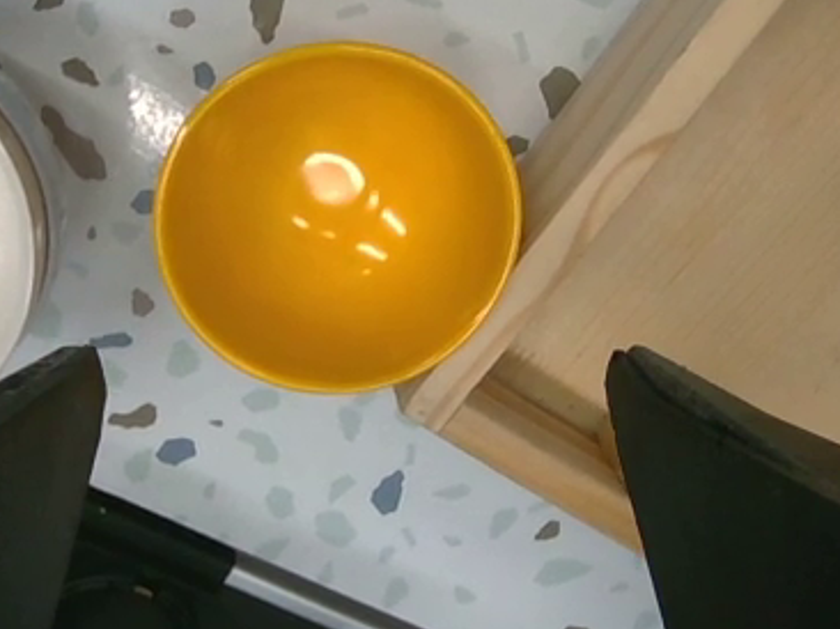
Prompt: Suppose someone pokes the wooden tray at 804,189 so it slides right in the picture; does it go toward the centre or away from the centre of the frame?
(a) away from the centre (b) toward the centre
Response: a

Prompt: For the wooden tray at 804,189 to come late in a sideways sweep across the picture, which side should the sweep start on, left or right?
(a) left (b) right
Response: a

